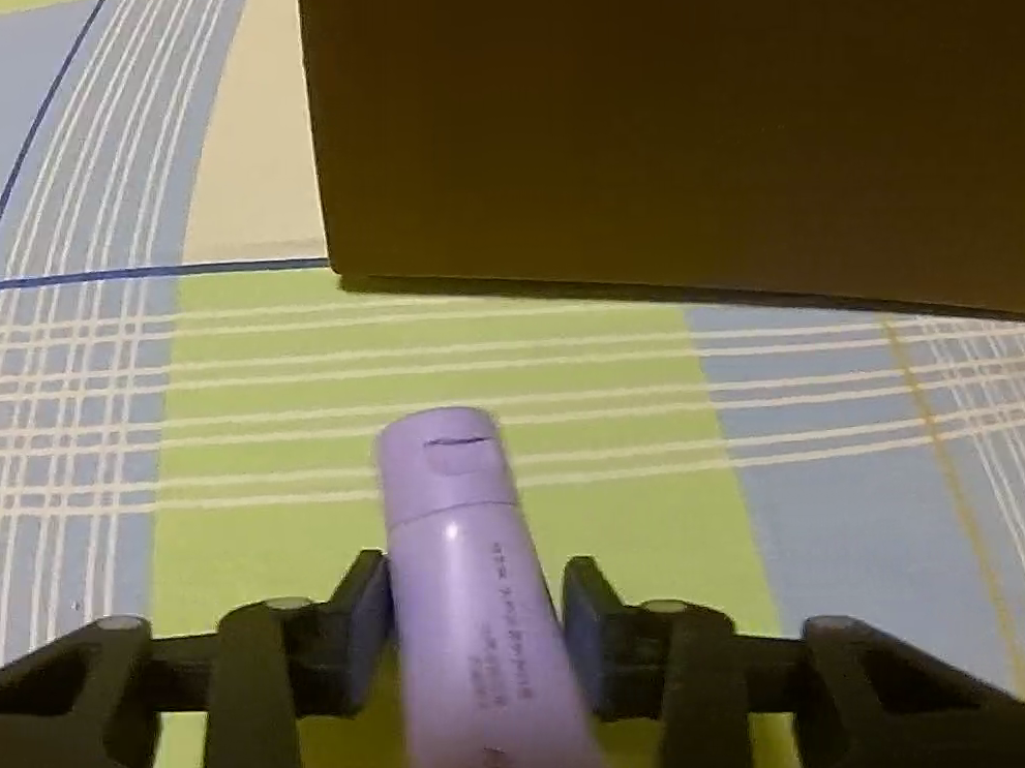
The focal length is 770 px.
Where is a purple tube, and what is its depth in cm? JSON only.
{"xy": [491, 696], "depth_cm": 12.4}
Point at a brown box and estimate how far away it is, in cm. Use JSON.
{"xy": [675, 10], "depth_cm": 13.6}
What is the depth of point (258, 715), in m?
0.074
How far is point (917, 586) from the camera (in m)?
0.176
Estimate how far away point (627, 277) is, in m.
0.211
